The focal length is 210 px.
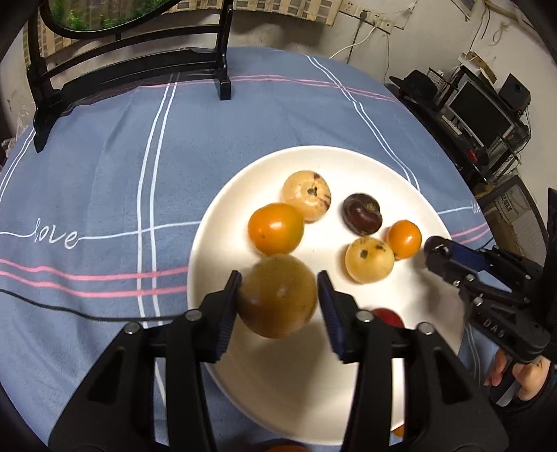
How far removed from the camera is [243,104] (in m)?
0.269

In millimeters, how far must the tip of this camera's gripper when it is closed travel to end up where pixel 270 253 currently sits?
17

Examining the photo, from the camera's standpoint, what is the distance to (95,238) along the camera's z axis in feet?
0.444

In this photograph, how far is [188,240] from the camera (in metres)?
0.154

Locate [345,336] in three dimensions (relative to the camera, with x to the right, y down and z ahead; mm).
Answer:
(24, 41, 66)

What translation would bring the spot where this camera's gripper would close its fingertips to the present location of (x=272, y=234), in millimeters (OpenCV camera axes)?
(-4, -26, 6)

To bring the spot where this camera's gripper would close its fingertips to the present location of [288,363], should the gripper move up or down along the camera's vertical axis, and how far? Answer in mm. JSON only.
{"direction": "down", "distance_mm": 63}

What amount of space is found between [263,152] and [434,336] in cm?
21.4

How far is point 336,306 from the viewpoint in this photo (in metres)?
0.082

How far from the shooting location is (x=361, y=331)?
0.218 feet

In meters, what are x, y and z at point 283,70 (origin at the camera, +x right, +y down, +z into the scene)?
(0.010, -0.290, 0.338)

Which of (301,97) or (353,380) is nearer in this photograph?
(353,380)

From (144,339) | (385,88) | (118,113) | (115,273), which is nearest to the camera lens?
(144,339)

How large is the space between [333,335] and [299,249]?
9.7cm

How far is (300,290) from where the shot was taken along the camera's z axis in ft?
0.314

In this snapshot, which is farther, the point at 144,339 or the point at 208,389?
the point at 208,389

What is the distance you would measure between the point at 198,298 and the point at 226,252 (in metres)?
0.040

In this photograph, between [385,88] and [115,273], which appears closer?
[115,273]

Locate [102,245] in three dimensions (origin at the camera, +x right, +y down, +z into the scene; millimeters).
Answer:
(-149, 21, 135)

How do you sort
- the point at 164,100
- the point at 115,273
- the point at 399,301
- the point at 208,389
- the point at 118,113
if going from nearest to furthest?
the point at 208,389, the point at 115,273, the point at 399,301, the point at 118,113, the point at 164,100

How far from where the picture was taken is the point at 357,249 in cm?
14.9

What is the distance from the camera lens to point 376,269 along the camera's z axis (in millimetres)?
142

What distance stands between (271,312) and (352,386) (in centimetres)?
10.7

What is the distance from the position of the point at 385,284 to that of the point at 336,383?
0.317 ft

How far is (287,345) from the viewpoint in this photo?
130 millimetres

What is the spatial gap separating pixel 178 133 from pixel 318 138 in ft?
0.555

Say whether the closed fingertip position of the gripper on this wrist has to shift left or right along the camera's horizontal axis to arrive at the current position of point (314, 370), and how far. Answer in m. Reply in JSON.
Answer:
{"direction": "right", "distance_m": 0.026}
